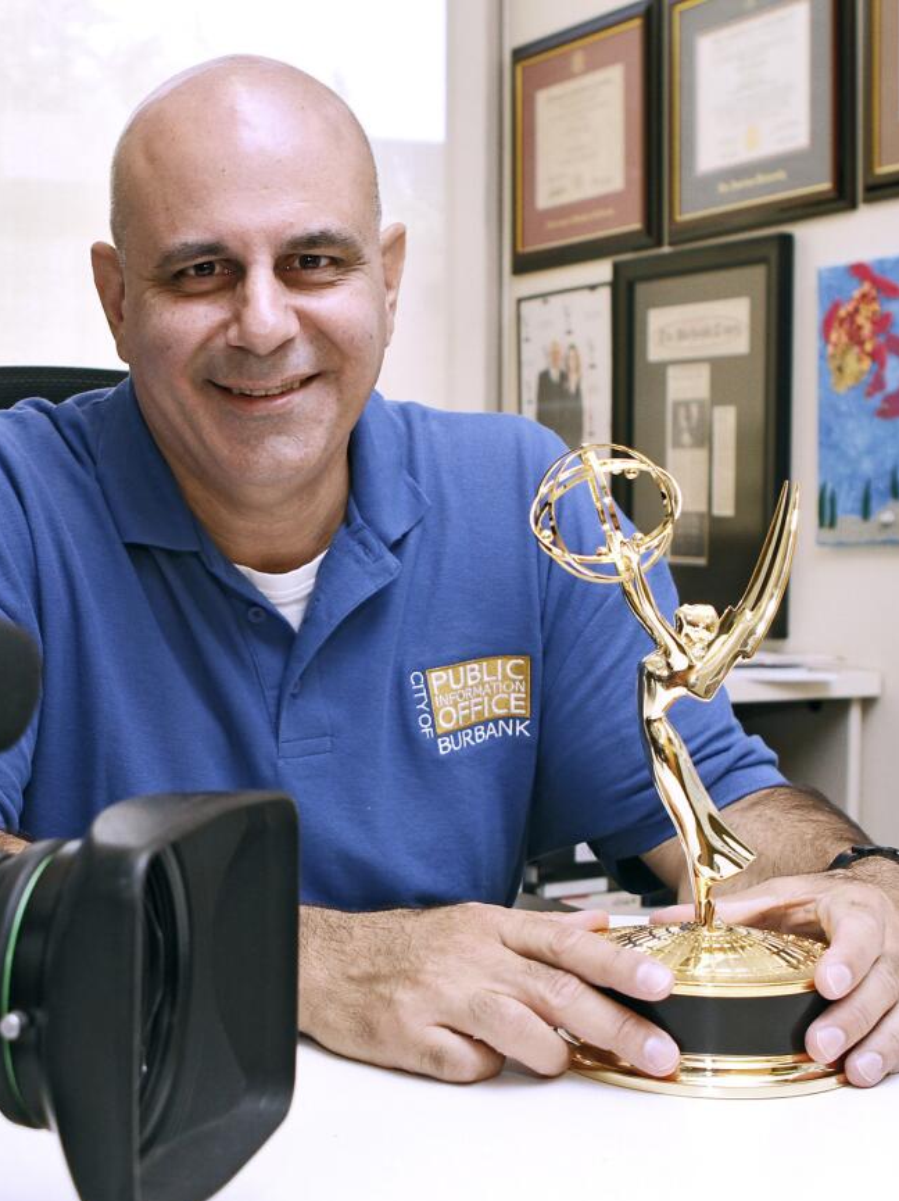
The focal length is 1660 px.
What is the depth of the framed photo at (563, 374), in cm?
283.4
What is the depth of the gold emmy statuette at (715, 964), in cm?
84.3
